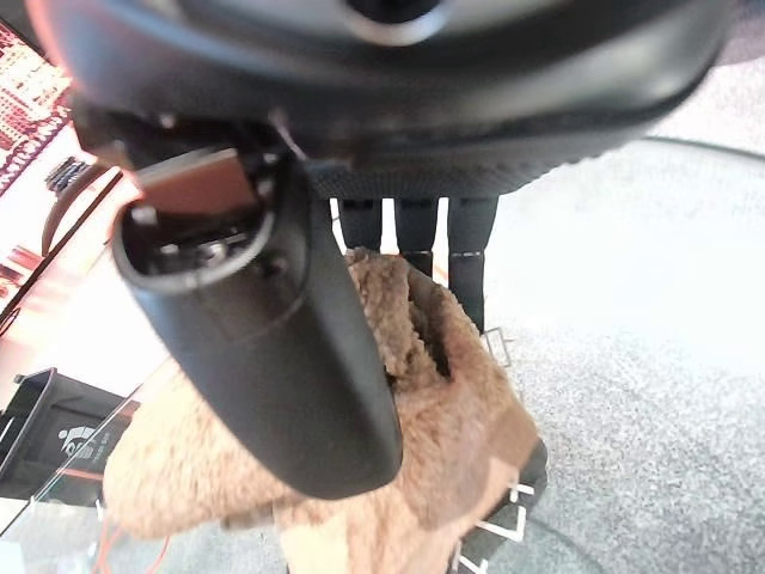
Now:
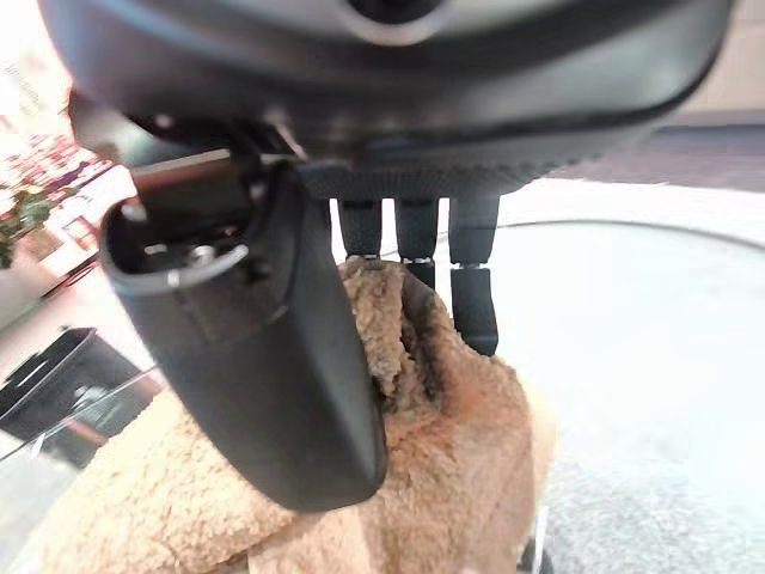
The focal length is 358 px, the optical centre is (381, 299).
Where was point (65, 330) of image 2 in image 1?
[21, 381]
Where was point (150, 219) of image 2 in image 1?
on the gripper
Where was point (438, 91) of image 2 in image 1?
on the gripper
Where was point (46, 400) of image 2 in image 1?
[31, 452]
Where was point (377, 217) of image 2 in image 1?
on the gripper
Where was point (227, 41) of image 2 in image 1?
on the gripper
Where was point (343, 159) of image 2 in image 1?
on the gripper
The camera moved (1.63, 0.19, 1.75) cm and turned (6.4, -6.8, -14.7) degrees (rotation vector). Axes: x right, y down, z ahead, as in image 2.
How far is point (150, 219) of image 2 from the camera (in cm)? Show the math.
Same point in image 1: it moves with the camera, so can't triangulate
Depth ≈ 5.6 cm
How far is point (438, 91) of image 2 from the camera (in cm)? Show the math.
Same point in image 1: it moves with the camera, so can't triangulate
Depth ≈ 4.8 cm
